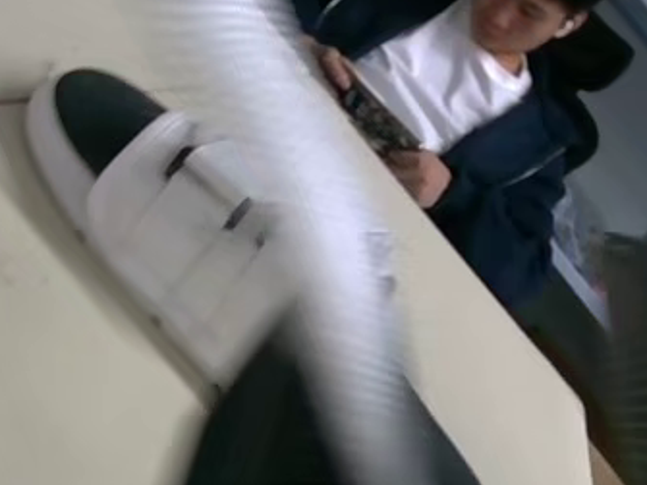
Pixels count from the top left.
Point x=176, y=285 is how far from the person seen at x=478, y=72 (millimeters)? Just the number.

1027

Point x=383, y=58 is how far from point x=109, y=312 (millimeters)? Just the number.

966

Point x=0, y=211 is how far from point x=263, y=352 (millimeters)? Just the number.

233

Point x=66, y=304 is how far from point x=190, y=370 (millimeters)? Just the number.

52

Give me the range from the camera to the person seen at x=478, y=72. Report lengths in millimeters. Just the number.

1224

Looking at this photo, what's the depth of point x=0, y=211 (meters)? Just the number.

0.28

